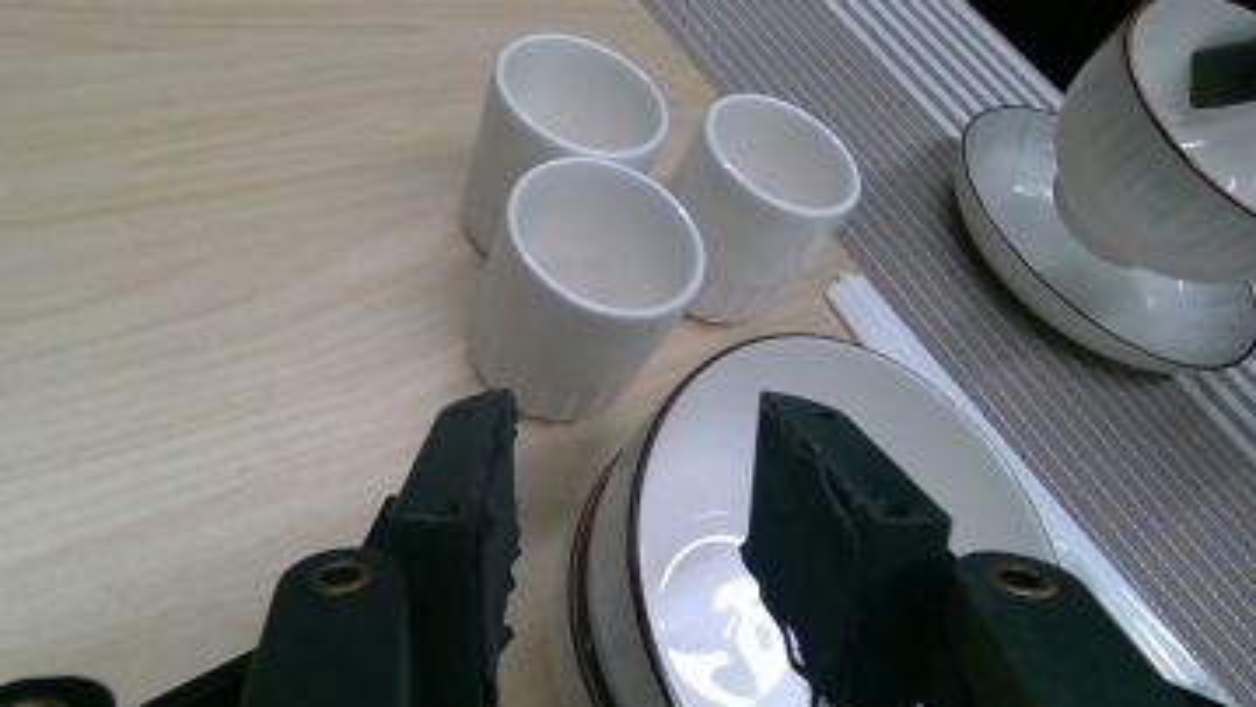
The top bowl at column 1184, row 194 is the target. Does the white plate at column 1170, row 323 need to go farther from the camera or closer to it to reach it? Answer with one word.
closer
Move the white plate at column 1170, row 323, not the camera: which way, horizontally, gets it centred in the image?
left
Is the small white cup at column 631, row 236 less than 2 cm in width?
no
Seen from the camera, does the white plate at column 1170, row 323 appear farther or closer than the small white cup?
farther
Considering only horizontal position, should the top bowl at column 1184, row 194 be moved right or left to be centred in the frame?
left
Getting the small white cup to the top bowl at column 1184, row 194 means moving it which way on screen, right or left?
right
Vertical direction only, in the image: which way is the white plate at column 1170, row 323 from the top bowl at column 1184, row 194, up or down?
down
